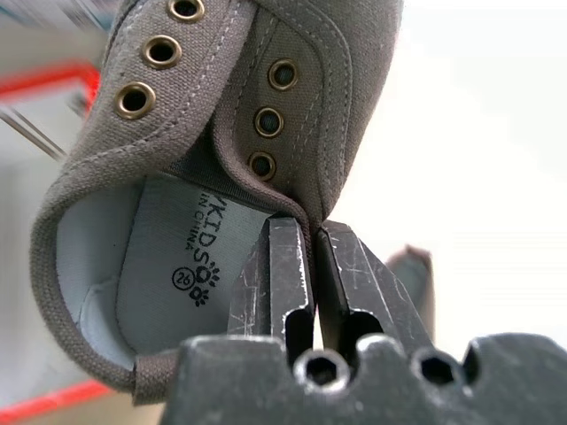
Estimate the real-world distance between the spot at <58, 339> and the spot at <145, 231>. approx. 4.5 cm
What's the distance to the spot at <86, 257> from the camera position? approx. 9.3 cm
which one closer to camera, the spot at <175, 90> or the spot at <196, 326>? the spot at <175, 90>
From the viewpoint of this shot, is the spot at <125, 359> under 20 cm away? yes
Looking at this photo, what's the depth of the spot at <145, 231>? approx. 11.9 cm
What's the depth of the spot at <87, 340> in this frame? approx. 8.4 cm
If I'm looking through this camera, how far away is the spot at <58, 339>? approx. 8.1 cm
